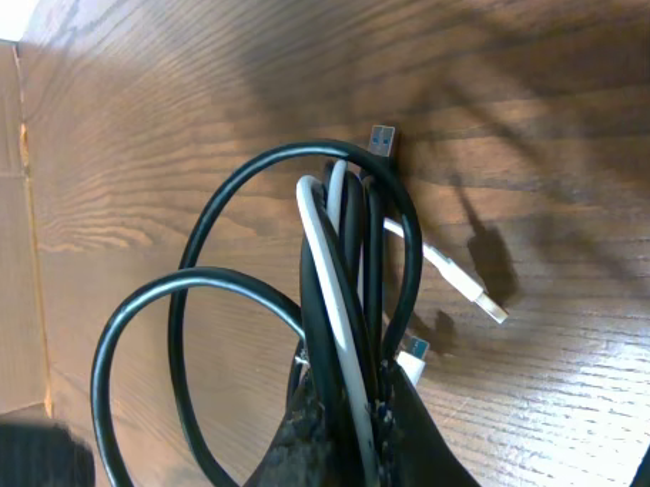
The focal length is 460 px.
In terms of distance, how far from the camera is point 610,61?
0.13 m

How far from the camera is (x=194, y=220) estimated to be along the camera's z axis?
1.092ft

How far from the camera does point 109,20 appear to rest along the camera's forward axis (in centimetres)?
43.5

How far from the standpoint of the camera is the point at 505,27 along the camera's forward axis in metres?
0.15

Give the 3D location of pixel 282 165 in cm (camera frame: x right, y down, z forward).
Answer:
(-2.2, -4.1, 24.7)

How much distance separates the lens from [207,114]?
0.30 meters

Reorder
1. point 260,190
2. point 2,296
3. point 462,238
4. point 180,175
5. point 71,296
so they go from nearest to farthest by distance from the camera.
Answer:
1. point 462,238
2. point 260,190
3. point 180,175
4. point 71,296
5. point 2,296

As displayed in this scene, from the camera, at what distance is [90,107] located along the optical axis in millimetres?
499

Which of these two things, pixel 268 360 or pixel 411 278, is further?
pixel 268 360

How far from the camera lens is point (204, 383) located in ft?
1.13

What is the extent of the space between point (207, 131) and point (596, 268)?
248 millimetres

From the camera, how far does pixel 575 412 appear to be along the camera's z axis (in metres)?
0.14

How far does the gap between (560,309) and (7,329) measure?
84.7 cm

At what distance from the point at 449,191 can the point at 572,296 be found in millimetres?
56

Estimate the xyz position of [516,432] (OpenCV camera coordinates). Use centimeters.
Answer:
(6.7, 6.6, 15.8)

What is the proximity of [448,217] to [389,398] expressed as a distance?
0.363ft

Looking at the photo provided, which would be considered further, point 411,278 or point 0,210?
point 0,210

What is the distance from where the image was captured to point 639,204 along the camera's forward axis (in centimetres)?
12.4

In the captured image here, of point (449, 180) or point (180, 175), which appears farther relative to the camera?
point (180, 175)

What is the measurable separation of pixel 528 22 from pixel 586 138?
0.140 ft

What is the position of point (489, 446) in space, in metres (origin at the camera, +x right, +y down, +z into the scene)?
(0.060, 0.074, 0.167)

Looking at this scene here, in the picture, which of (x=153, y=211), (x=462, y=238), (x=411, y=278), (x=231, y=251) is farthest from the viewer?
(x=153, y=211)

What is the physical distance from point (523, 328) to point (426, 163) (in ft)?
0.23
